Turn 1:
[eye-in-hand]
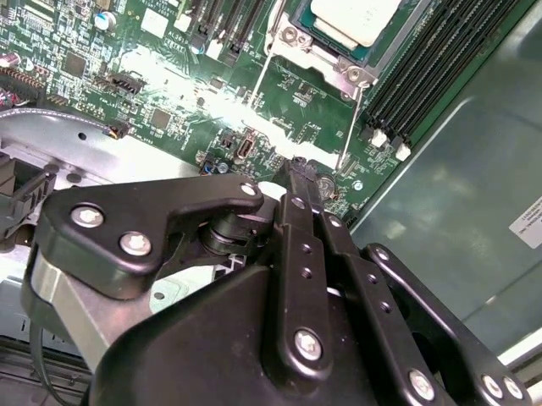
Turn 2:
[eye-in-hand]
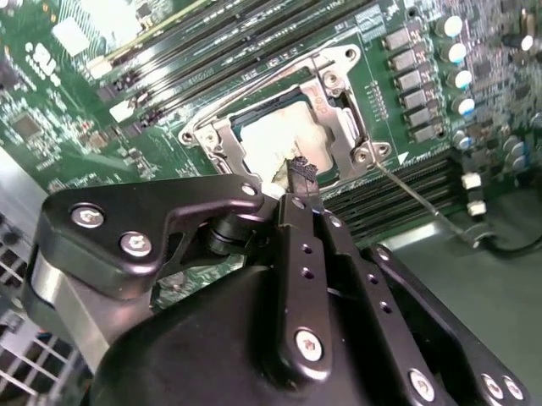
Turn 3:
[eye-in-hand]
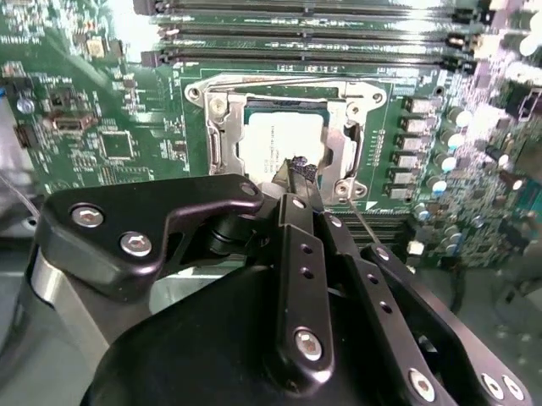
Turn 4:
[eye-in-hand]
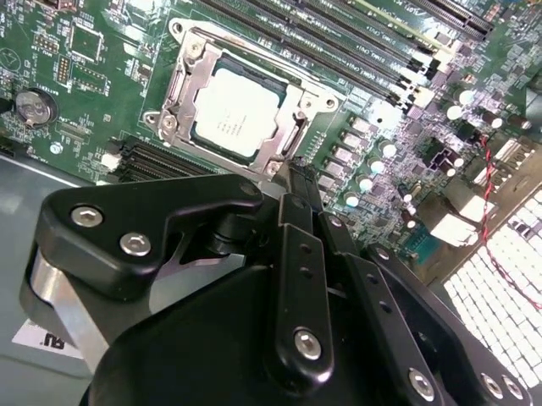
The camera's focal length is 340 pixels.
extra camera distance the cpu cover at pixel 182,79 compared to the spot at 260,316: 0.115 metres
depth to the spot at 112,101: 0.202 metres
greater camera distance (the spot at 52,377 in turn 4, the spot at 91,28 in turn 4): the spot at 91,28 in turn 4
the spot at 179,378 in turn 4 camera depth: 0.055 metres
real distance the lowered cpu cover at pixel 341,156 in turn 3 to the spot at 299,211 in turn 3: 0.068 metres
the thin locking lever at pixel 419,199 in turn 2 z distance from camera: 0.201 metres
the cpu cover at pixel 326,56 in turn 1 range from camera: 0.199 metres
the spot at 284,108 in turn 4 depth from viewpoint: 0.192 metres
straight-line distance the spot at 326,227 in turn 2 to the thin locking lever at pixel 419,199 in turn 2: 0.110 metres
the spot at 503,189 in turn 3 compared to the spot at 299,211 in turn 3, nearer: the spot at 299,211 in turn 3
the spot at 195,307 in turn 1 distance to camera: 0.067 metres
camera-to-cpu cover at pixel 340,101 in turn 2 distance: 0.175 metres
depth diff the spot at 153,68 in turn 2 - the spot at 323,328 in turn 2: 0.092 metres
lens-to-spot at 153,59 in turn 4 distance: 0.189 metres
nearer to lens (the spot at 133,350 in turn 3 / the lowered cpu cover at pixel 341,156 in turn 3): the spot at 133,350 in turn 3
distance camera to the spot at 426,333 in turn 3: 0.098 metres
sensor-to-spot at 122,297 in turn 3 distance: 0.070 metres
